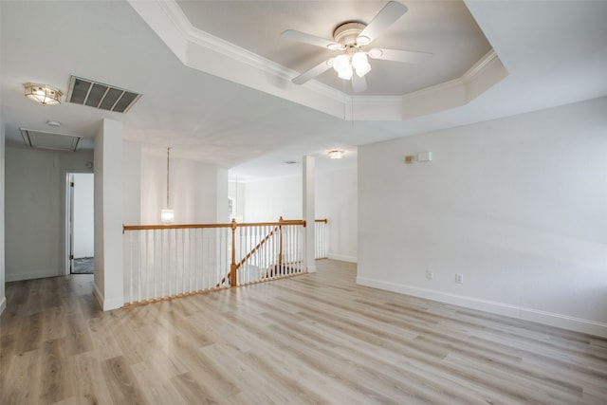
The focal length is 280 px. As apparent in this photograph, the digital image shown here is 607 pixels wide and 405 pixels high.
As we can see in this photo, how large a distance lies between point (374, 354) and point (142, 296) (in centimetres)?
379

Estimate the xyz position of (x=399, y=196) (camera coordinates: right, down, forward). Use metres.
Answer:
(1.52, -0.09, 4.43)

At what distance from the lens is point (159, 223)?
587cm

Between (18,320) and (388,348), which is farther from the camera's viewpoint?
(18,320)

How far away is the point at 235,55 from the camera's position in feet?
8.21

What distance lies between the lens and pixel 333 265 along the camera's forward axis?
21.9ft

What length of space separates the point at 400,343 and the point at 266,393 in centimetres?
135

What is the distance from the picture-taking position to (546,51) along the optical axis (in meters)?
2.07

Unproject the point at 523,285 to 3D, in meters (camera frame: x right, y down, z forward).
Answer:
(2.56, 0.97, 3.26)

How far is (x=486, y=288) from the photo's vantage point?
11.6 feet

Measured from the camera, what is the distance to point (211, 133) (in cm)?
417

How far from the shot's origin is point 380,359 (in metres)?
2.32

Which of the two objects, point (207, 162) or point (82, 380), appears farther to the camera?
point (207, 162)

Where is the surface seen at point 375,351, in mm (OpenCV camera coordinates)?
(631, 1312, 2465)

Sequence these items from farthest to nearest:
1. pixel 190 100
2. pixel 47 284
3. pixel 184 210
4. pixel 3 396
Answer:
pixel 184 210
pixel 47 284
pixel 190 100
pixel 3 396

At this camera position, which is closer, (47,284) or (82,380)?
(82,380)

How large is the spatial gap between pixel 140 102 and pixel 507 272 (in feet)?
15.2

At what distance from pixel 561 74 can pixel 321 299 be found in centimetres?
354

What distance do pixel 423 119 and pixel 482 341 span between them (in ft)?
8.43

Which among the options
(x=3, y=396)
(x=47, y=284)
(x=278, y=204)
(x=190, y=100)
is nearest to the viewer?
(x=3, y=396)

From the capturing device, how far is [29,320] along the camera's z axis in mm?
3191

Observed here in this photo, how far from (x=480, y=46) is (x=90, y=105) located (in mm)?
3933

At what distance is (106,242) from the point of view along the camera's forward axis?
3.50 m
